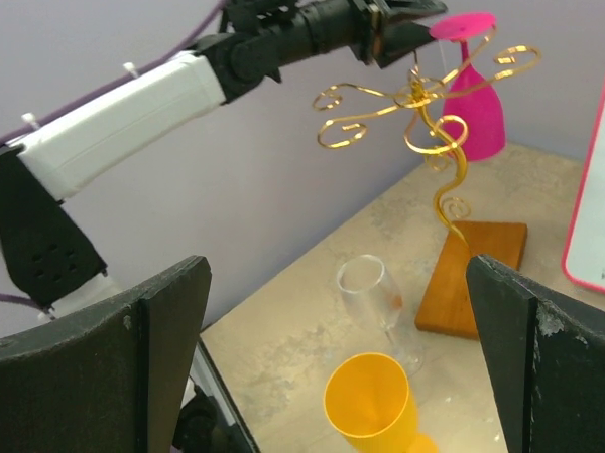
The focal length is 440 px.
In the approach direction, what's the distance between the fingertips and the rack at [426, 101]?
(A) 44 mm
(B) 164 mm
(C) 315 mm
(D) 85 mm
(C) 315 mm
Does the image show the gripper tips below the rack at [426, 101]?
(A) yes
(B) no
(A) yes
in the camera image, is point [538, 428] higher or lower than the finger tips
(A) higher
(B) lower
(B) lower
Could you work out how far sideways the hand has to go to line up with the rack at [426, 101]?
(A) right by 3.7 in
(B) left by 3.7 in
(A) right by 3.7 in
